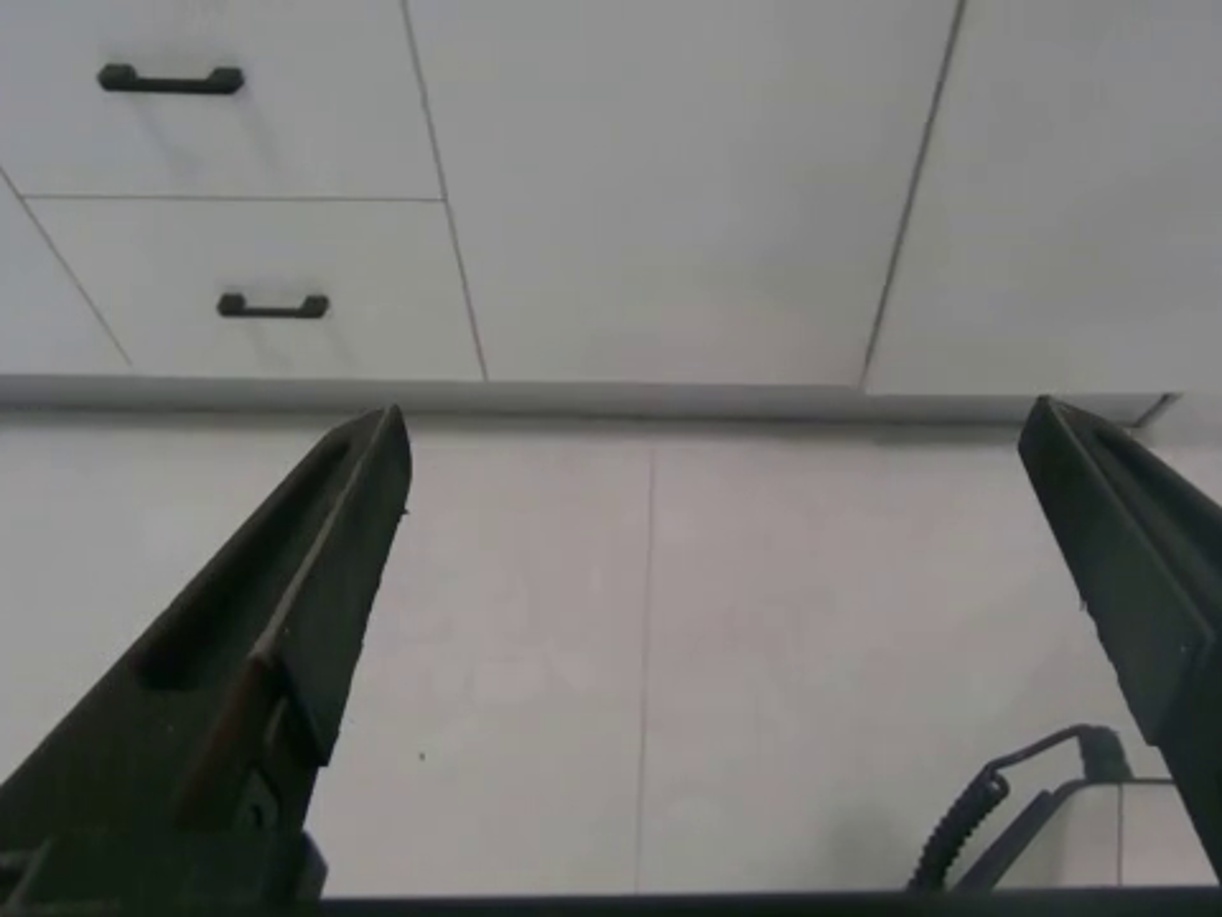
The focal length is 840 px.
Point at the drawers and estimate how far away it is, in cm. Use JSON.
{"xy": [230, 230], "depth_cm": 72.2}
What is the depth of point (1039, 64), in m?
0.602
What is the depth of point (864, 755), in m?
0.725
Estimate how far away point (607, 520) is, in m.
0.878
